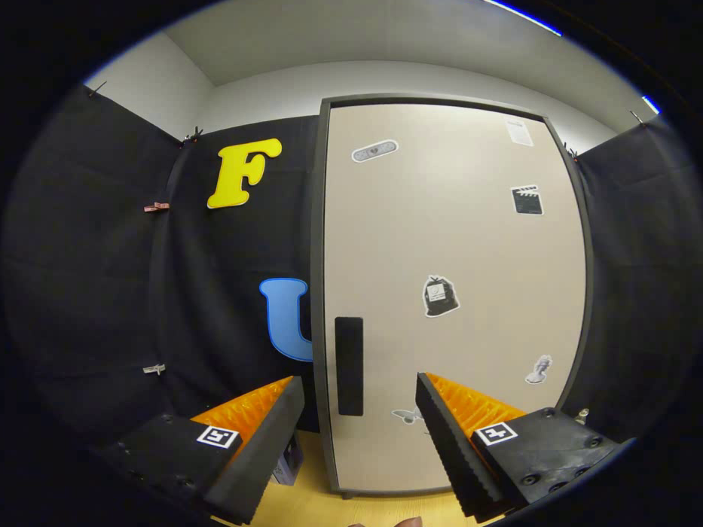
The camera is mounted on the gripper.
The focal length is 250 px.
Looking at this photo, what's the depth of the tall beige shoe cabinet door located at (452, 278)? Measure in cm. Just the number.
26.1
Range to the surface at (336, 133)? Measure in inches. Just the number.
11.9
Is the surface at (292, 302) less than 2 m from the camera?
yep
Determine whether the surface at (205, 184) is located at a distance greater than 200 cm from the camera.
nope
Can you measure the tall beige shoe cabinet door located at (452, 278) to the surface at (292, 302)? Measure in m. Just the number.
0.537
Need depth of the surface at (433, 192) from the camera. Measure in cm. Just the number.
27.1
